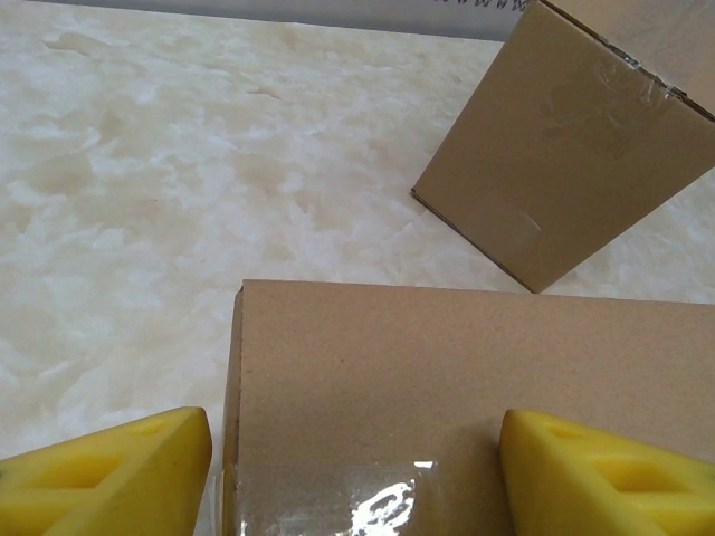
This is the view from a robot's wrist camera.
Operator: If the gripper moves 10cm in the direction it points, is it still short of the tilted box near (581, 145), or not?
Robot: Yes.
Operator: how much do we shift the wrist sideways to center the fingers on the tilted box
Reply in plain English.
Robot: Taken left-right from the claw, the tilted box is located 13.5cm right.
Operator: Looking through the gripper camera, what's the vertical distance between the gripper's aim line and the tilted box? Reply in plain English.
Robot: In the end effector's frame, the tilted box's up/down displacement from the approach line is 2.6cm up.
